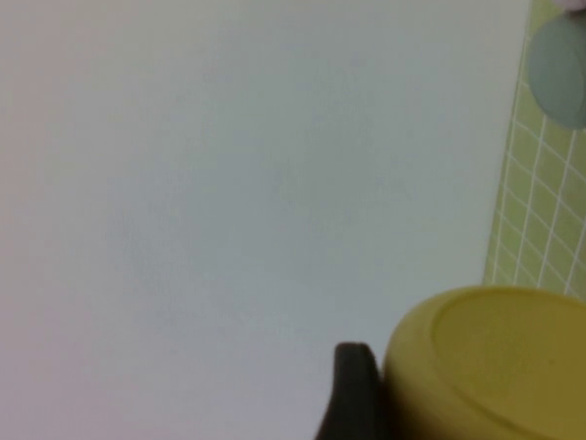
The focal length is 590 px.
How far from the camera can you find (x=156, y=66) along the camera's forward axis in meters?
0.465

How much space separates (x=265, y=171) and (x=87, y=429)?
17.25 inches

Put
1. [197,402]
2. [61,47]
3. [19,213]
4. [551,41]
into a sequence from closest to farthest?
[551,41] < [61,47] < [19,213] < [197,402]

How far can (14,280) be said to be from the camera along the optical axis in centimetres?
55.7

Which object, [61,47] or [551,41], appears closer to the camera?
[551,41]

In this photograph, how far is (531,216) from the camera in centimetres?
72.4

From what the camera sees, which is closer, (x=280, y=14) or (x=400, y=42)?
(x=280, y=14)

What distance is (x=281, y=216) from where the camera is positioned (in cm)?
63.5

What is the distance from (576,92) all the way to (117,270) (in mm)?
446

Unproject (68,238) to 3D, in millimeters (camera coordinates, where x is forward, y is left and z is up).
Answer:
(550, 207, -17)

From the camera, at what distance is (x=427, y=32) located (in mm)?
545

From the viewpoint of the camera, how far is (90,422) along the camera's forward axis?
0.759 meters

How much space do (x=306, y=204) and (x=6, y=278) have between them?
0.986 ft

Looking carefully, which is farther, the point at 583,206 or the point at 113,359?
the point at 113,359

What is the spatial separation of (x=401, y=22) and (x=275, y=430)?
713 mm

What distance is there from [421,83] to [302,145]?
13.1 cm

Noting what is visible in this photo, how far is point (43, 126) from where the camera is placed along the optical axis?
18.52 inches

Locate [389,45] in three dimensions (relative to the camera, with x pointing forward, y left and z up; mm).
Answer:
(537, -87, 156)

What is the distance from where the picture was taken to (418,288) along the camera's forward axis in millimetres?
861

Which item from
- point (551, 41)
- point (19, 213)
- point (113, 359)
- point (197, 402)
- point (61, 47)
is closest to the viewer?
point (551, 41)

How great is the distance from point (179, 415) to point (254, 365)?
12.9 cm

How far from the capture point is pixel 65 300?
23.50 inches

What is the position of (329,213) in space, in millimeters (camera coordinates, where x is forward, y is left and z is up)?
(665, -41, 8)
